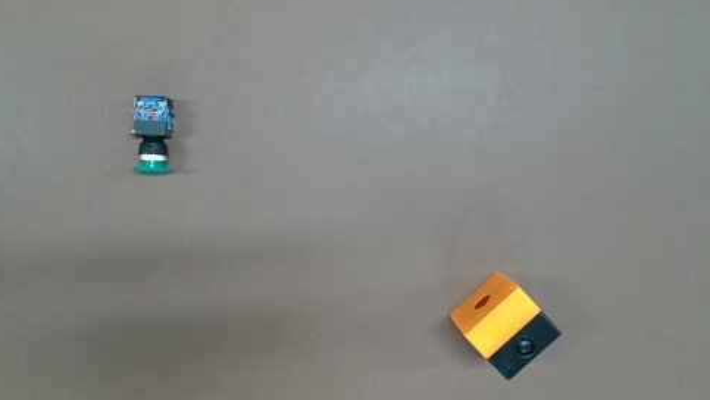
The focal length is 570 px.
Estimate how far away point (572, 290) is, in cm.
62.9
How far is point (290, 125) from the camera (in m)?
0.612
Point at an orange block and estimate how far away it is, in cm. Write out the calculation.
Location: (500, 308)
Endpoints: (466, 339), (520, 289)
Apparent size = √((520 - 466)² + (339 - 289)²) = 74 px
Actual size ≈ 7.2 cm
Distance from the camera = focal length × actual size / apparent size = 570 × 7.2 / 74 = 55.5 cm
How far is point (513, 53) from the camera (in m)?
0.601
